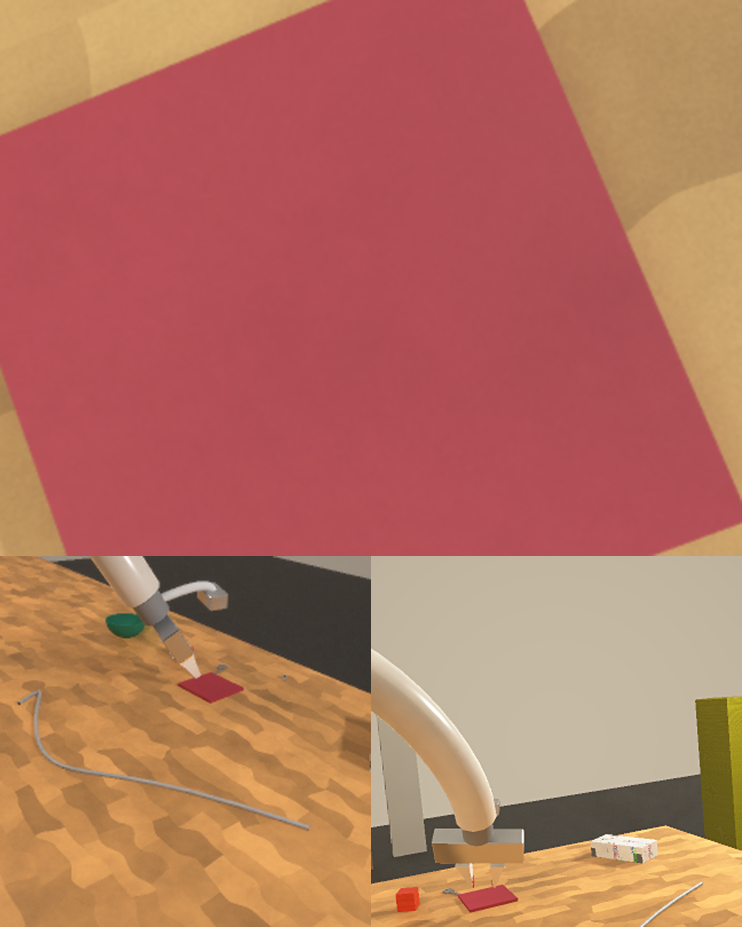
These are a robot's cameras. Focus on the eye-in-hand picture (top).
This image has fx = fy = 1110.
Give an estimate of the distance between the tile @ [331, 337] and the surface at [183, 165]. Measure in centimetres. Estimated: 3.3 cm.
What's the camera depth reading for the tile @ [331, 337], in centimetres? It's about 15.4 cm away.
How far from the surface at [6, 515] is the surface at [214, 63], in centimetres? About 7.3 cm.
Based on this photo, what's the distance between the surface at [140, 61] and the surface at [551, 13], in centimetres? ~6.1 cm
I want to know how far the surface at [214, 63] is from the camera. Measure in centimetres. I'd estimate 16.0 cm.
